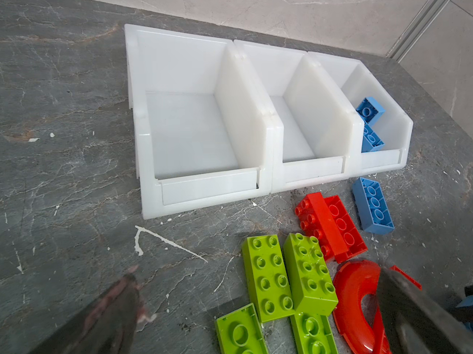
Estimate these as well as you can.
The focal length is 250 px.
the small blue brick seen at (372, 143) forward offset from the fingertips along the gripper's pointing direction ... 26 cm
sideways move to the small blue brick seen at (372, 143) ... right by 16 cm
the blue lego seen at (375, 218) L/R of the gripper ... right
remaining fingertip advance to the blue lego seen at (375, 218) ... 17 cm
